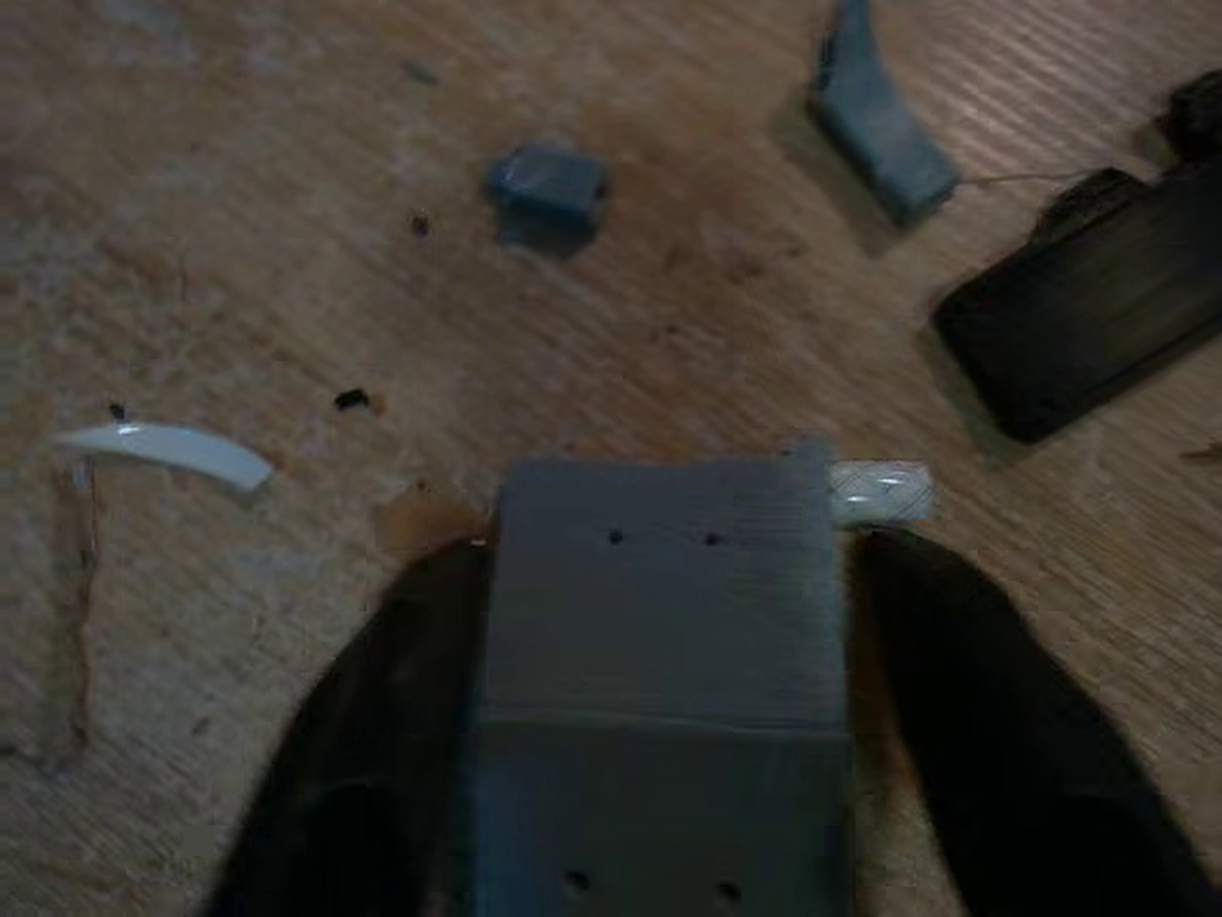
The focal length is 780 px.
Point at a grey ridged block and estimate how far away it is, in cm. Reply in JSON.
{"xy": [663, 721], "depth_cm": 8.9}
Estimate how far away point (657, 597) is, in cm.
9.7
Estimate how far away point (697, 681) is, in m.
0.09
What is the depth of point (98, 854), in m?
0.10
